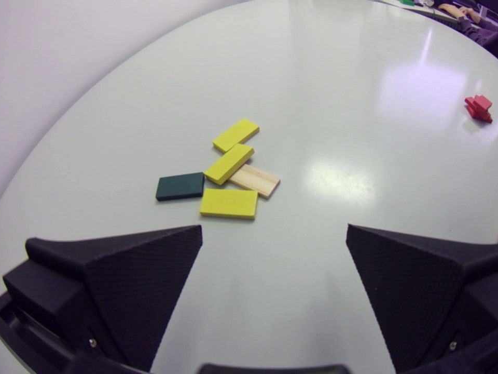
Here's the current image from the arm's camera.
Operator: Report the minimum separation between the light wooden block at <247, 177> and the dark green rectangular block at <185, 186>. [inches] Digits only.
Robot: 0.9
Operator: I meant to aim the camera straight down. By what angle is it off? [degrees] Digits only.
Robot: 36
